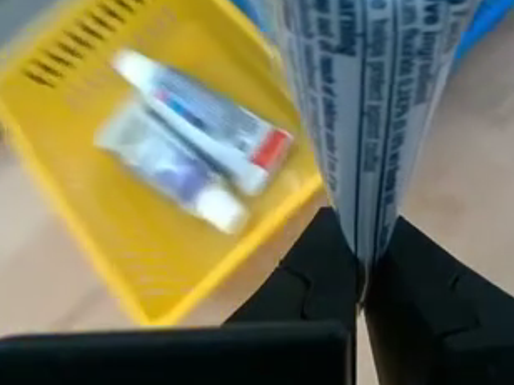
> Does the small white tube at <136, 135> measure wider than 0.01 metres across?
Yes
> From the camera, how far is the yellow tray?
0.283 metres
